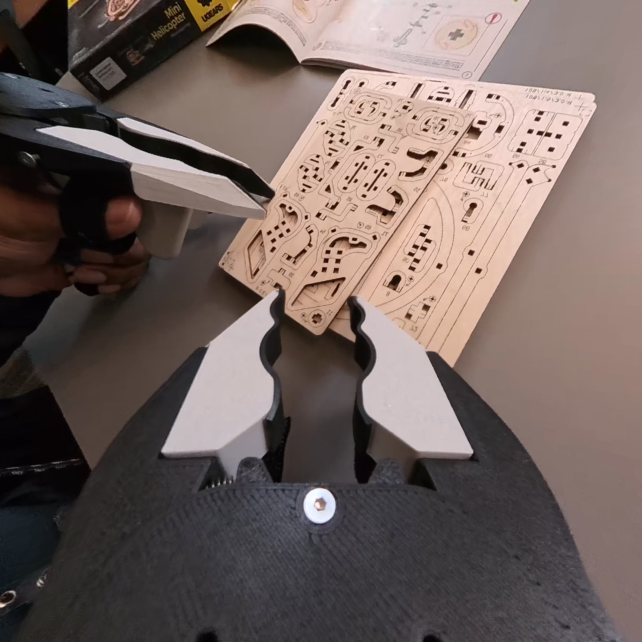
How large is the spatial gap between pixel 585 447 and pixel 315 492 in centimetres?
13.6

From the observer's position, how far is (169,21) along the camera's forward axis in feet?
0.928

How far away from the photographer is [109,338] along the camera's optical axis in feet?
0.716

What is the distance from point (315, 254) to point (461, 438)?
0.427 feet

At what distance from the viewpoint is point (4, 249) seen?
0.481 ft

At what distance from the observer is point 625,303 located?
127 mm

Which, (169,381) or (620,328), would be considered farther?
(620,328)

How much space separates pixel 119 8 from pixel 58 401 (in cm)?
41.0

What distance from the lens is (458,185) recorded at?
15.7 centimetres

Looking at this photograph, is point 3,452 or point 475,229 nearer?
point 475,229

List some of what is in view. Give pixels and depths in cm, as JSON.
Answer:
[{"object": "smaller sheet", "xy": [347, 208], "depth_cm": 17.2}]

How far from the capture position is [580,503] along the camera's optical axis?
113 mm

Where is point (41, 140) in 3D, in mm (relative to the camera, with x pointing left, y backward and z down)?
(118, -114, -76)

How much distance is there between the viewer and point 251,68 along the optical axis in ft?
0.851

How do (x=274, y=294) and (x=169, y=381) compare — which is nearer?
(x=169, y=381)

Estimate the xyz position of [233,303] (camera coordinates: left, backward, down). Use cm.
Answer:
(6.3, -19.3, -1.3)

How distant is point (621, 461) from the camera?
11.3 centimetres

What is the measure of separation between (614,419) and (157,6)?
19.22 inches
